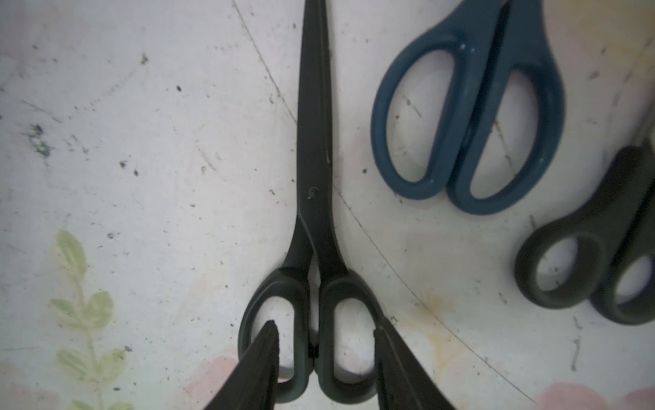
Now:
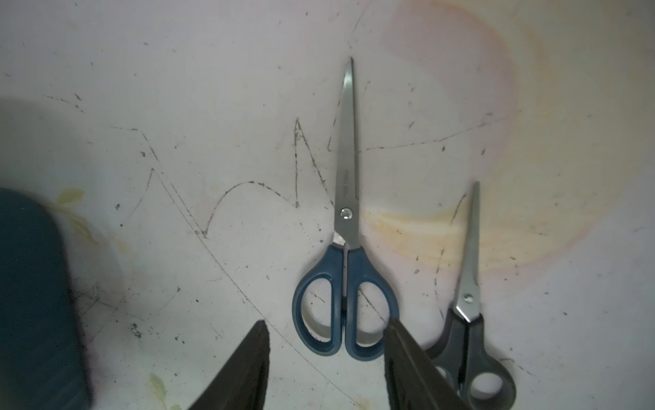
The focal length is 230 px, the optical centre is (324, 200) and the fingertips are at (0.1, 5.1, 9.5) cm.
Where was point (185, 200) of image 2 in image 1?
out of view
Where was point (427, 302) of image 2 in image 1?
[592, 135]
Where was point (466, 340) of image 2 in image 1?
[649, 193]
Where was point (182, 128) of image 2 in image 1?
out of view
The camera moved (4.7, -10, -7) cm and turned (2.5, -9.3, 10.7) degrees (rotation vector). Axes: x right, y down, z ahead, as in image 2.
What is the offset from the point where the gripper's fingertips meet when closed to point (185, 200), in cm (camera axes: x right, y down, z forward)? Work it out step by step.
Same point in image 1: out of view, so can't triangulate
Estimated depth ≈ 16.1 cm
Right of the camera = (x − centre x) × depth / focal length = (185 − 324) × 16.1 / 230 = -9.7 cm
Down from the camera = (y − centre y) × depth / focal length = (200 − 200) × 16.1 / 230 = 0.0 cm
From the fingertips = (right, down, depth) − fingertips = (-9.7, 0.0, 16.1) − (0.1, 5.1, 9.5) = (-9.8, -5.1, 6.6) cm
Is that point where the fingertips would close? no
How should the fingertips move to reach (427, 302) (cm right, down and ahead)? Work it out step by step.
Same point in image 1: (592, 135)
Lens distortion: small
With the camera's turn undone = (592, 135) rotated by (-2.5, 9.3, -10.7) degrees = (673, 69)
Parallax in x = 673 − 427 = 246 px
Pixels from centre = 673 − 324 = 349 px
Depth = (focal length × move right − pixels from centre × move ahead) / parallax = (230 × 4.7 − 349 × (-7)) / 246 = (1081 − (-2443)) / 246 = 3524 / 246 = 14.3 cm
Right of the camera ≈ 6.5 cm
Down from the camera ≈ 5.9 cm
From the fingertips = (right, down, depth) − fingertips = (6.5, 5.9, 14.3) − (0.1, 5.1, 9.5) = (6.4, 0.8, 4.8) cm
Is that point where the fingertips would close? no
